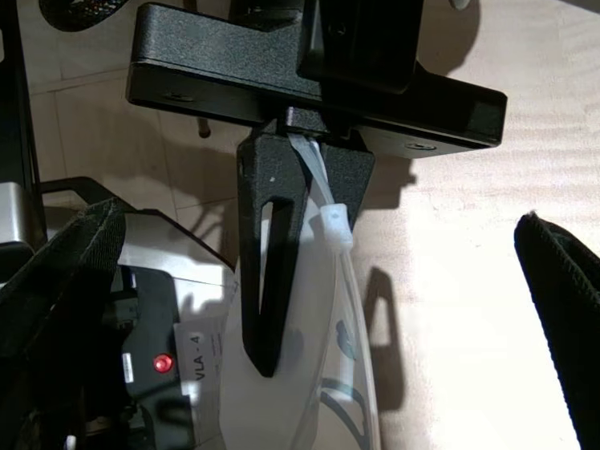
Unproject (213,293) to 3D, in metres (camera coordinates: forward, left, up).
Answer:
(0.753, 0.125, -0.100)

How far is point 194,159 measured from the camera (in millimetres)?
1076

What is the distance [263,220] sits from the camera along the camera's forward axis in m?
0.148

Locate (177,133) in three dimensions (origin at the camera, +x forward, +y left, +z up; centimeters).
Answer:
(108.5, 25.6, 19.2)

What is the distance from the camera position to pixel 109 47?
1.116 metres

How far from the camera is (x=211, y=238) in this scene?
104.5 centimetres

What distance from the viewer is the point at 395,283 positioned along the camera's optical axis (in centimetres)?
25.6

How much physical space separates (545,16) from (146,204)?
89.3cm

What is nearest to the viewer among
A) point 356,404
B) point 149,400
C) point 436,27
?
point 356,404

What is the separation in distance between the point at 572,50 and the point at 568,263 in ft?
0.747

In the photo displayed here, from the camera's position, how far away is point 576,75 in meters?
0.275

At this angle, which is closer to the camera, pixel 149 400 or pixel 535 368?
pixel 535 368

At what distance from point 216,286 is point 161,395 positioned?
0.568 ft

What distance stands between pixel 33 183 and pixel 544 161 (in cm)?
40.8

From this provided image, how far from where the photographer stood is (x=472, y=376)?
0.244 metres

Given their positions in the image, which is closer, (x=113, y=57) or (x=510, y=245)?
(x=510, y=245)

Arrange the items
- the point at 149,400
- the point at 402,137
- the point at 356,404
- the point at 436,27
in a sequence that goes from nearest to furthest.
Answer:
the point at 356,404 → the point at 402,137 → the point at 436,27 → the point at 149,400

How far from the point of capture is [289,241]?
0.145 meters

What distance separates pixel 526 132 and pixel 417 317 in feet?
0.362

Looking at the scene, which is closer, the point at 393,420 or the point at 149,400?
the point at 393,420

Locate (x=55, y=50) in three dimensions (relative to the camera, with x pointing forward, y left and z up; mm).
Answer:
(1111, 531, 381)

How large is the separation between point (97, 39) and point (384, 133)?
1.136 m

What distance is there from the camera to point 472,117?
0.151 meters
